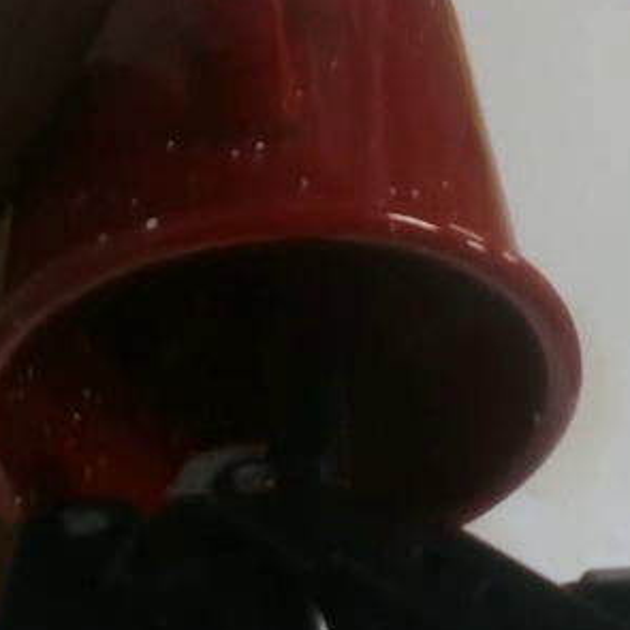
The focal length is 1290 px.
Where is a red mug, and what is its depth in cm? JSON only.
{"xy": [257, 210], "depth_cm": 18.0}
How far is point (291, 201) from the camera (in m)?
0.18
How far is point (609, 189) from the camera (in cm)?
43.8
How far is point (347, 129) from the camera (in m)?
0.20
